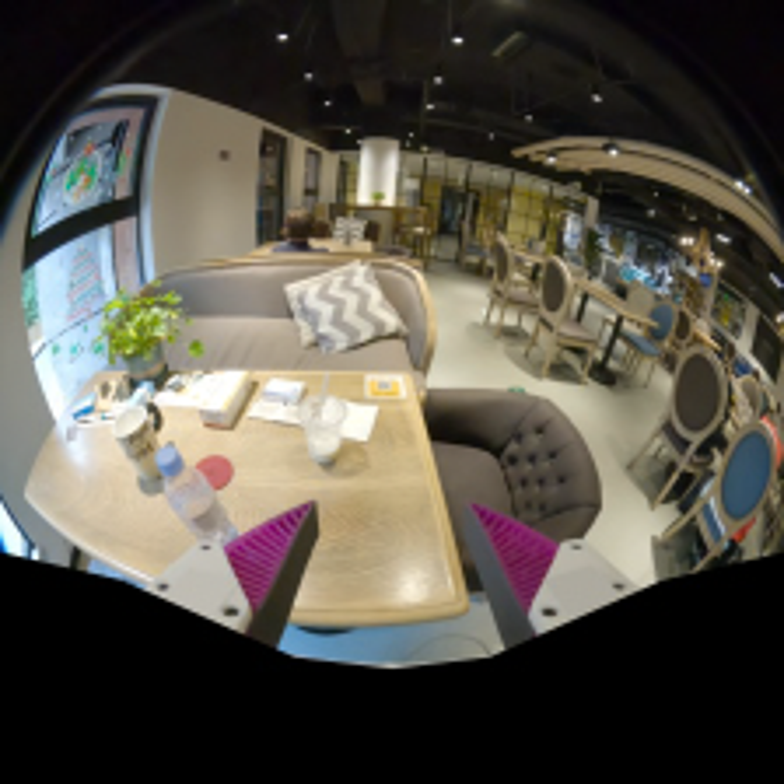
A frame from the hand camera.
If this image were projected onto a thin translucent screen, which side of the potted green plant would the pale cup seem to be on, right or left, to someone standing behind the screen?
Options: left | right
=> left
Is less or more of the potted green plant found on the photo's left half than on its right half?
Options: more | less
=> more
